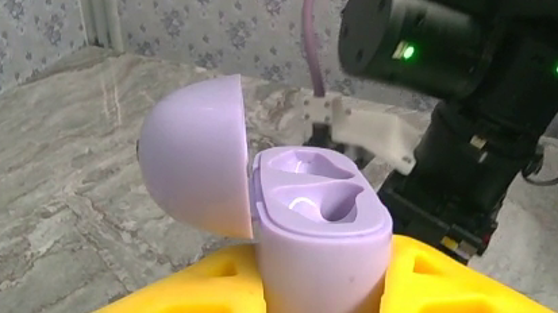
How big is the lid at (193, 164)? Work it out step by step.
Real size ~ 2.2 cm
Endpoints: (189, 86), (197, 227)
Size in the image = sqrt((197 - 189)**2 + (227 - 86)**2) = 141 px
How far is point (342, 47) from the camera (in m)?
0.277
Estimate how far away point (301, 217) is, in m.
0.077
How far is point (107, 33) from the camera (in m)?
0.887
